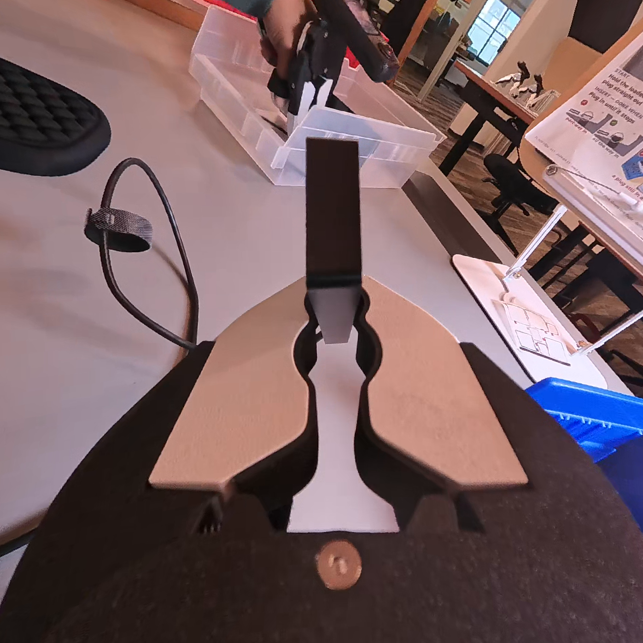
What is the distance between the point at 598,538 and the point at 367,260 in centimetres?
36.7

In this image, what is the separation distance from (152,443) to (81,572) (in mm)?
21

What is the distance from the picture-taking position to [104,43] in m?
0.461

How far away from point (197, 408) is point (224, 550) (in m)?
0.032

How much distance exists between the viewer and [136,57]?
0.478 meters

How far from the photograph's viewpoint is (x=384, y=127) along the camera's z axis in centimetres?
43.2

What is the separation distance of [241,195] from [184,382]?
1.102 feet

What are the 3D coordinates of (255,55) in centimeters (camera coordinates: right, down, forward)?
(-8.7, -35.8, 48.7)

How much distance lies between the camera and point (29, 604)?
0.053 m

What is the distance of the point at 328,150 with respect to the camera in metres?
0.087

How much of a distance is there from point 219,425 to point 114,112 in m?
0.424

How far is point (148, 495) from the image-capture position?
0.064m

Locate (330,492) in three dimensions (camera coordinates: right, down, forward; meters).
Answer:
(0.006, 0.100, 0.224)

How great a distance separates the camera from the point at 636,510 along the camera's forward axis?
27.1 cm

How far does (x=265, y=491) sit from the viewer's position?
0.071 meters

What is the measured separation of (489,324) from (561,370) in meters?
0.101

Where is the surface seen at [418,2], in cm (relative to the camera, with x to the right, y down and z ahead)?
(81.3, -266.3, 292.5)

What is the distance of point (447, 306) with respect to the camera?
42.3cm
